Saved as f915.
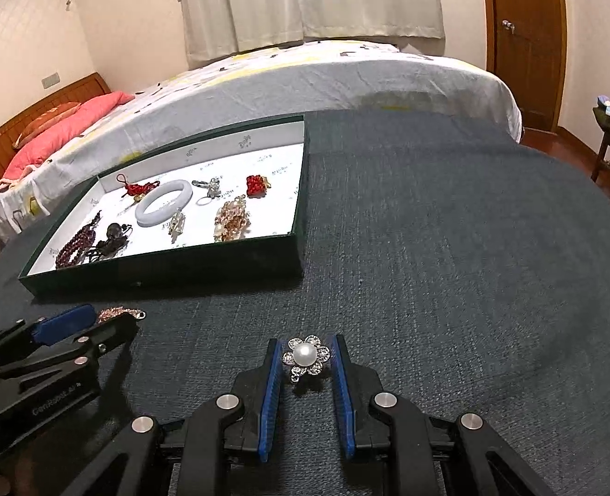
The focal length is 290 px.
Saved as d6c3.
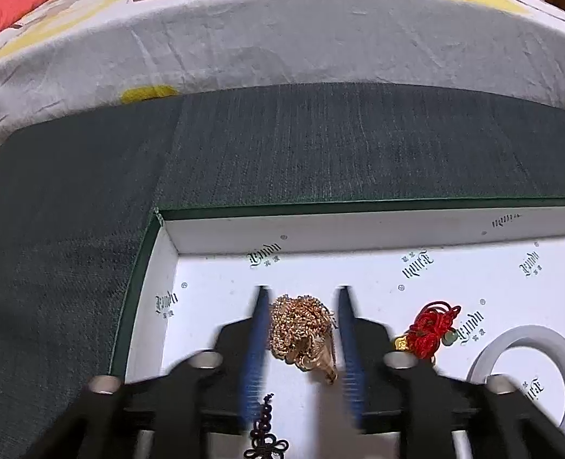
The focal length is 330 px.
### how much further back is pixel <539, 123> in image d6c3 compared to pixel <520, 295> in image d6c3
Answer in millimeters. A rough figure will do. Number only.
114

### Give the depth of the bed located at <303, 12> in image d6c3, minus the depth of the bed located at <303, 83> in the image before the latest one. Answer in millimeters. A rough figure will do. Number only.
-183

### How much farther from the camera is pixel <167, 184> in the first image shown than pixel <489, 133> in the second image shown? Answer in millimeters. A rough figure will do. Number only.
48

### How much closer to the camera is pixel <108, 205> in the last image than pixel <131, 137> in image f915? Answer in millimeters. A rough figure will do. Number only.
324

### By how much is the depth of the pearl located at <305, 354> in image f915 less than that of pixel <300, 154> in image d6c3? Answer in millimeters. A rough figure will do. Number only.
121

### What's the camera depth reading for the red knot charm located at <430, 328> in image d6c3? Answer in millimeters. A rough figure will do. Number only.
130

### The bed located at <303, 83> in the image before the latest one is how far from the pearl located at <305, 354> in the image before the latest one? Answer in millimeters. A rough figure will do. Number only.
489

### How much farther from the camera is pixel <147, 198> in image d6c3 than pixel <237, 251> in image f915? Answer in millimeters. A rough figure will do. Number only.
58

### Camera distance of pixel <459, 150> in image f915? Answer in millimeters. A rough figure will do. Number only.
269

